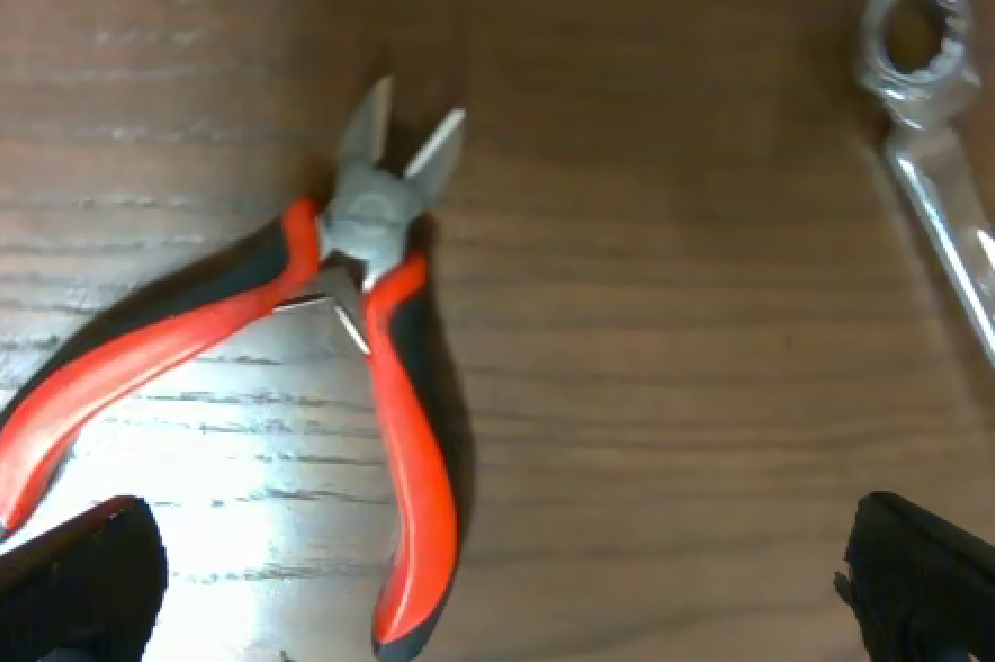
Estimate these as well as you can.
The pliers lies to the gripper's left.
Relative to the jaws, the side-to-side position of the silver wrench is 81 millimetres right.
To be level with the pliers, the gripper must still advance 45 millimetres.
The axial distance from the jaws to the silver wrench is 67 millimetres.
